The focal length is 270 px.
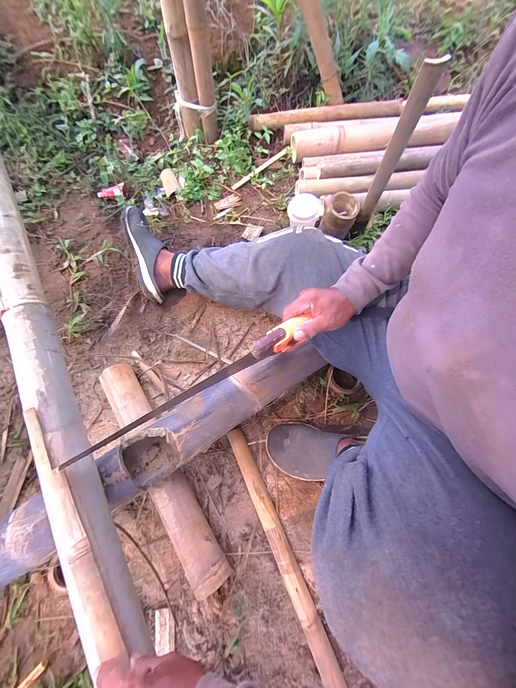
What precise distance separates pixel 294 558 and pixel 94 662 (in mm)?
339

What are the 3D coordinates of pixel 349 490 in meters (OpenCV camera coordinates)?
(0.091, 0.146, 0.265)

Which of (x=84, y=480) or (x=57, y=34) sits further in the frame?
(x=57, y=34)

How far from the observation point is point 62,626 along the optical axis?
509mm

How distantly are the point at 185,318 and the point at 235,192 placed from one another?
470mm

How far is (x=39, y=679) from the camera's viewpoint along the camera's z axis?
0.474 meters

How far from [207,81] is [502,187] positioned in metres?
1.060

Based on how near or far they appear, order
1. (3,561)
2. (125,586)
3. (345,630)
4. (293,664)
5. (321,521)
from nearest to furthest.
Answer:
(345,630)
(321,521)
(125,586)
(3,561)
(293,664)

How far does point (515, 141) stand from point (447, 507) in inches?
10.50

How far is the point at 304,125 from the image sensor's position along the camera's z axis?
2.867 ft

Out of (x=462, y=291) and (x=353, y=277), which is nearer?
(x=462, y=291)

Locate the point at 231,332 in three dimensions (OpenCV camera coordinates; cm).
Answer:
(-7.0, -3.1, 70.4)

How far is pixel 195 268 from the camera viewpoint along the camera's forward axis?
663 millimetres

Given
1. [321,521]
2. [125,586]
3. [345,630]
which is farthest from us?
[125,586]

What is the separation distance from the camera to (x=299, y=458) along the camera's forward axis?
1.797 feet

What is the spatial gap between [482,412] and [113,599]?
0.476 metres

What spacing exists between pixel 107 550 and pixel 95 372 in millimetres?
438

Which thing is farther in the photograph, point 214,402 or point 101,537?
point 214,402

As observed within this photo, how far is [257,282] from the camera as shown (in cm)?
58.8

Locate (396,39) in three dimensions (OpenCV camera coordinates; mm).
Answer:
(441, -968, 845)

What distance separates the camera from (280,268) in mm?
545

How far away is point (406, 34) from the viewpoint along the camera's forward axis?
86.4 cm

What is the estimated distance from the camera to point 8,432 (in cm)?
63.9
